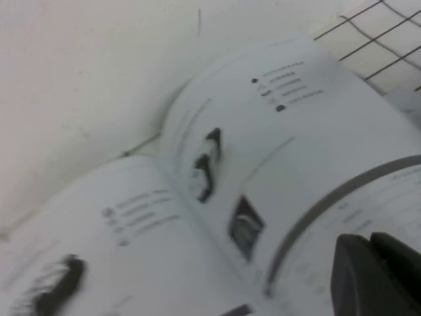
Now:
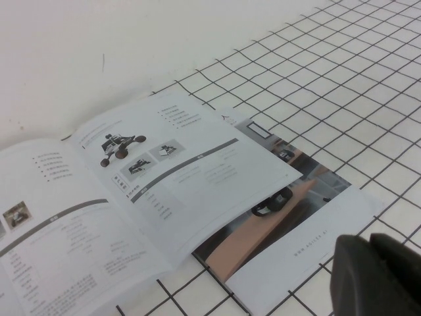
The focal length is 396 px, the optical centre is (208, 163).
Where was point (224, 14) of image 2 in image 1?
out of view
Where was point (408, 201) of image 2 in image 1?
out of view
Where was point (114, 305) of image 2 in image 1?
out of view
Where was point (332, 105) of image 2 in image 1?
out of view
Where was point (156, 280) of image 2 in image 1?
out of view
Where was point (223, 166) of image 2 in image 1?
out of view
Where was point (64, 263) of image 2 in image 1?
out of view
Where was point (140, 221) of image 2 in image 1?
out of view
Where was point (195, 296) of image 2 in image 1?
out of view
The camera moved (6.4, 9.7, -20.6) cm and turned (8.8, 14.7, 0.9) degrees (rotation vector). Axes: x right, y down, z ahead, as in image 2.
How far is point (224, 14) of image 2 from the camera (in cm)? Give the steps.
Match in image 1: out of view, so can't triangulate
Depth by eye ≈ 69.9 cm
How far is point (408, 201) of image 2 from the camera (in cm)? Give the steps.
Match in image 1: out of view, so can't triangulate
Depth by eye ≈ 48.3 cm
